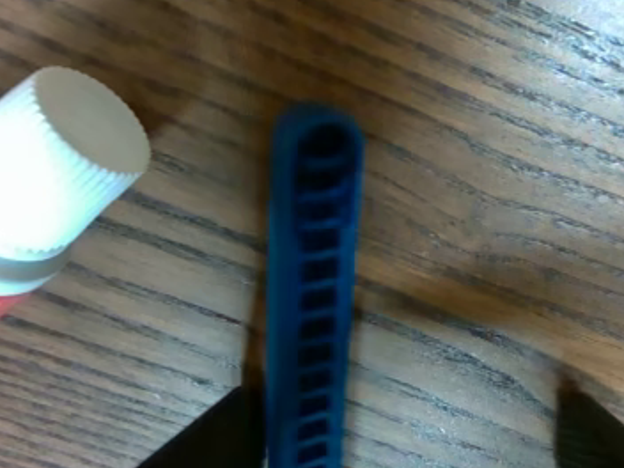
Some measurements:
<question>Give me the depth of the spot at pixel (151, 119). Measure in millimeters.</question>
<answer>Estimated at 85 mm.</answer>
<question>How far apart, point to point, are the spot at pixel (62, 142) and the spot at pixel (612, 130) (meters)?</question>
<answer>Estimated: 0.069 m.</answer>
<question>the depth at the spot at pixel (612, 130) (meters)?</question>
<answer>Depth: 0.073 m.</answer>
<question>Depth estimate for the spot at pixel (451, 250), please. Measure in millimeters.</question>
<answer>84 mm.</answer>
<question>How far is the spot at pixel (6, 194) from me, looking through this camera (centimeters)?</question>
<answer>The spot at pixel (6, 194) sits about 7.2 cm away.</answer>
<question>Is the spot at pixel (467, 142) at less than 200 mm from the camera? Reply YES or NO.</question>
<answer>YES</answer>
